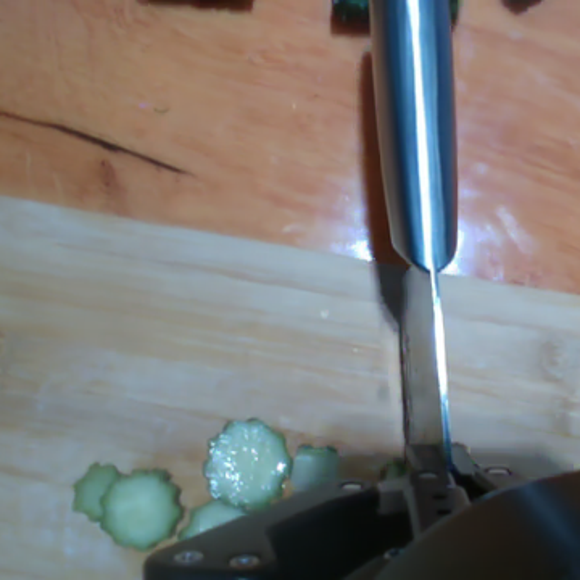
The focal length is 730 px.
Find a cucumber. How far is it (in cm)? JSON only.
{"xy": [247, 466], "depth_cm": 28.7}
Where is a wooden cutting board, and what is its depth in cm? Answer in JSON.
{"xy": [97, 332], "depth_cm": 30.1}
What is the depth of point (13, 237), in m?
0.308
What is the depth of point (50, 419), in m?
0.300
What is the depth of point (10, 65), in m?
0.334
